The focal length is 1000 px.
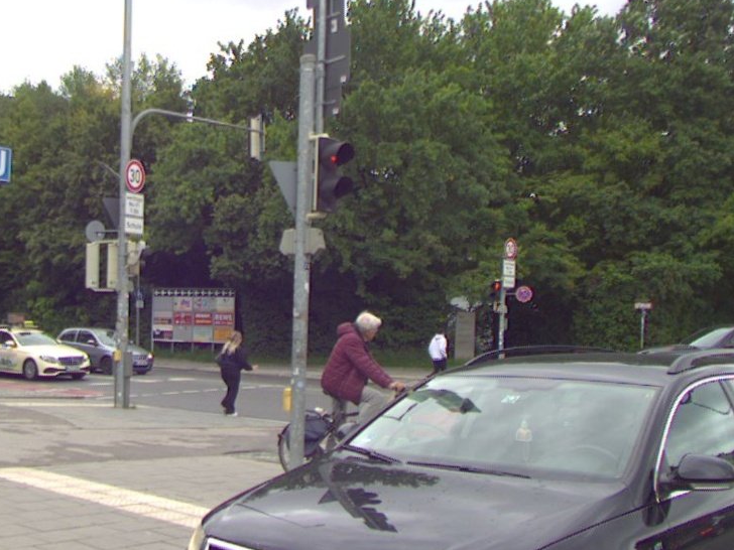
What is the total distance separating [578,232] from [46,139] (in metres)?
25.2

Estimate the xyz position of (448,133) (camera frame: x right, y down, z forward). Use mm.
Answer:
(2783, -4960, 38803)

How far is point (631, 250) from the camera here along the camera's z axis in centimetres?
4141

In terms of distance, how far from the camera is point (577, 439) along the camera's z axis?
586 cm

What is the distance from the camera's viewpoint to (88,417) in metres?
15.7

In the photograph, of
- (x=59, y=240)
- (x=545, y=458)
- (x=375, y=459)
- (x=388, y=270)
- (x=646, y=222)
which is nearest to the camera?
(x=375, y=459)

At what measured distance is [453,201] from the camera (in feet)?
129

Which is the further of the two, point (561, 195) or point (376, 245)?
point (561, 195)

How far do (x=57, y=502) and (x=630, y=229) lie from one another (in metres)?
35.7

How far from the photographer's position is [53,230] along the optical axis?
145ft

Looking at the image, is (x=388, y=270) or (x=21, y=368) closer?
(x=21, y=368)

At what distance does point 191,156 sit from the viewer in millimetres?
39792

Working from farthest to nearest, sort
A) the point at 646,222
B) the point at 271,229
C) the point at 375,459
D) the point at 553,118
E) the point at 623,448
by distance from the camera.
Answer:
the point at 553,118 > the point at 646,222 > the point at 271,229 > the point at 623,448 > the point at 375,459

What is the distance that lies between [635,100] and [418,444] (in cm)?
4037

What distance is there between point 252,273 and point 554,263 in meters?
11.3

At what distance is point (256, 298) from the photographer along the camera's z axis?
40.1 meters

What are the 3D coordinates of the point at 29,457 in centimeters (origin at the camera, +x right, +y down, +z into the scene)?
(-376, 197, 1071)

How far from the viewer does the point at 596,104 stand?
1786 inches

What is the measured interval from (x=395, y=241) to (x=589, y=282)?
8.27 meters

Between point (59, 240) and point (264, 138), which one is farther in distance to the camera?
point (59, 240)

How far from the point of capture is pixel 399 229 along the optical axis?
4426 centimetres

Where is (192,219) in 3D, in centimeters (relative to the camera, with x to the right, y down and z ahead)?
(-662, -206, 3770)

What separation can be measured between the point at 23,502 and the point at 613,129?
1469 inches
